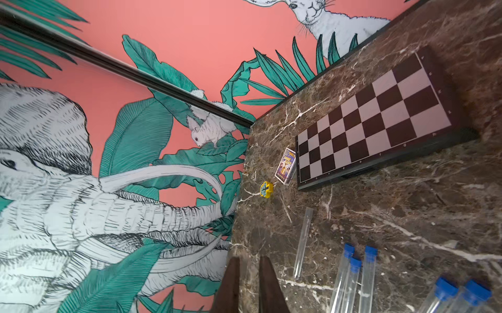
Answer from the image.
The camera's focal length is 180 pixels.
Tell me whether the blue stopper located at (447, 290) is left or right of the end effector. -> For the blue stopper located at (447, 290), it's right.
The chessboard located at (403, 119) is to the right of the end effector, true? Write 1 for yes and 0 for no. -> 1
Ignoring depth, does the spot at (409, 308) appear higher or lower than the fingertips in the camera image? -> In the camera image, the spot at (409, 308) appears lower than the fingertips.
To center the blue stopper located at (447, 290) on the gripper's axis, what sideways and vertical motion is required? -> Move 222 mm right and 121 mm down.
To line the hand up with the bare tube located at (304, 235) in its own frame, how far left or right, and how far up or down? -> To line the gripper up with the bare tube located at (304, 235) in its own frame, it should move 124 mm right and 230 mm down.
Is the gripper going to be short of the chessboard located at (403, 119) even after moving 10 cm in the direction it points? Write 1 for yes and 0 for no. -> 1
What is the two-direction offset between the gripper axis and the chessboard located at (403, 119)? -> Move the gripper 227 mm right and 24 mm up.
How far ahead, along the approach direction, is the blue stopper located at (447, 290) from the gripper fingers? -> 54 mm more.
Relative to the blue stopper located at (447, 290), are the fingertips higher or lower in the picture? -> The fingertips are higher in the picture.
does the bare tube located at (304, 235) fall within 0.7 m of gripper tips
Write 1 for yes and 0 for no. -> 1
